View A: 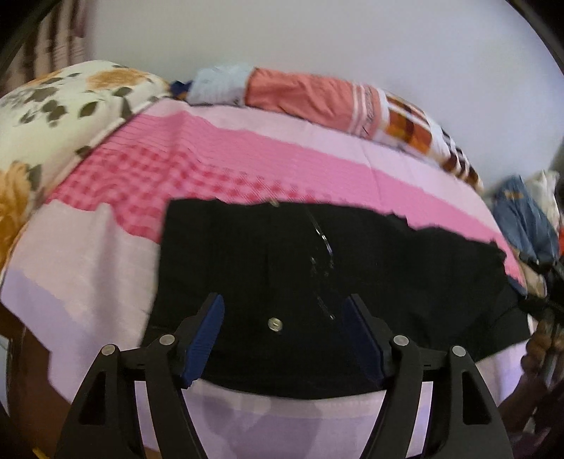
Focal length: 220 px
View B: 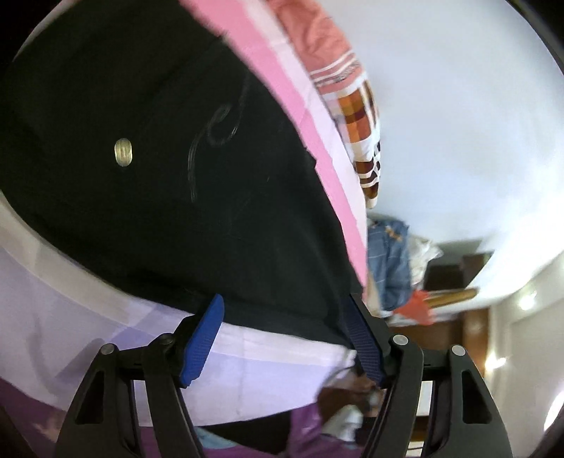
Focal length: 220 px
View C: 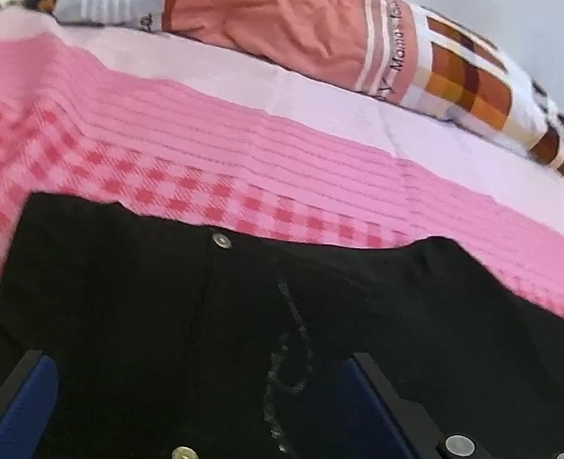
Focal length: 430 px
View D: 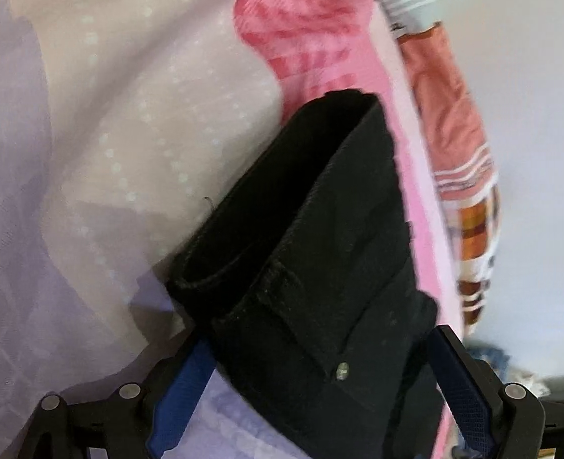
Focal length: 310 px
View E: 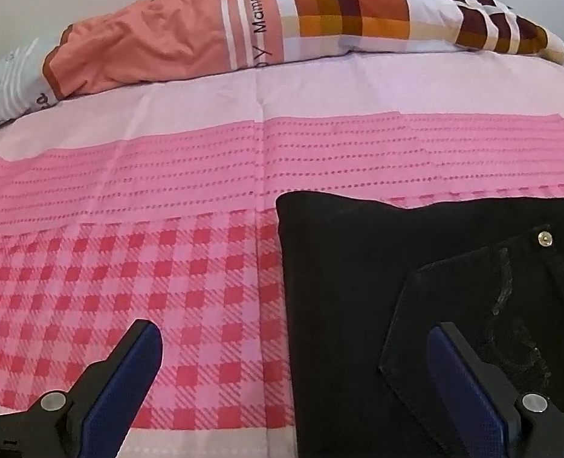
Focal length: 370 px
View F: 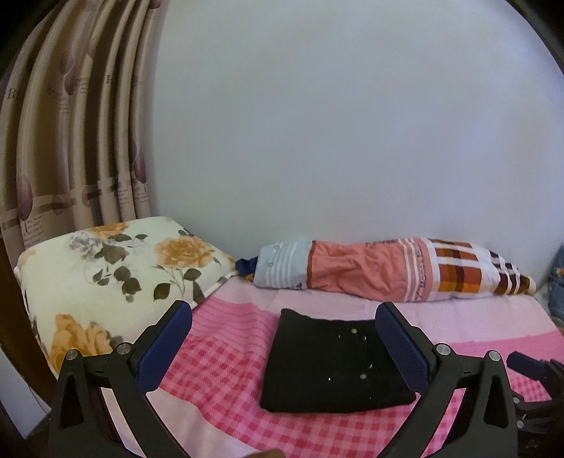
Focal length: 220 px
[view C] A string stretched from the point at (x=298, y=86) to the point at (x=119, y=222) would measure 14 inches.
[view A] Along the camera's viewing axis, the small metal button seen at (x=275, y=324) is 7 inches out.
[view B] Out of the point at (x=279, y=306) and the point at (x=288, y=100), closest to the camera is the point at (x=279, y=306).
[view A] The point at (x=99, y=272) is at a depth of 6 inches.
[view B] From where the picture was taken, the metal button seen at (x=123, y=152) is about 3 inches away.
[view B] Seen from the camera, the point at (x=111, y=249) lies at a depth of 3 inches.
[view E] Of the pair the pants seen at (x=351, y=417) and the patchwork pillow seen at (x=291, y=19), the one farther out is the patchwork pillow.
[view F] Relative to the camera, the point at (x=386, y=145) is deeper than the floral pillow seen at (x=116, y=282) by 6 inches.
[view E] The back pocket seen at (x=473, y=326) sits 6 inches from the camera.
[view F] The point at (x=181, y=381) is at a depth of 11 inches.
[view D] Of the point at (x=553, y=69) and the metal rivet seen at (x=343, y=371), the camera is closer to the metal rivet seen at (x=343, y=371).
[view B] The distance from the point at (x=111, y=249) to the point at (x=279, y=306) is 7 inches.
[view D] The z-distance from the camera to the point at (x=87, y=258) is 3 inches.
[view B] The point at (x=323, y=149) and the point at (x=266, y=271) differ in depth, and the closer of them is the point at (x=266, y=271).
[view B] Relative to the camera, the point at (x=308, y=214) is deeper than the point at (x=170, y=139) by 7 inches.
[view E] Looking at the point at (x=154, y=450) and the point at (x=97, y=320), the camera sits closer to the point at (x=154, y=450).
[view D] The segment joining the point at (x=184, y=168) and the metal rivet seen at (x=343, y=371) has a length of 5 inches.
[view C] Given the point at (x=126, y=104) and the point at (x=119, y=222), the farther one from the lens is the point at (x=126, y=104).
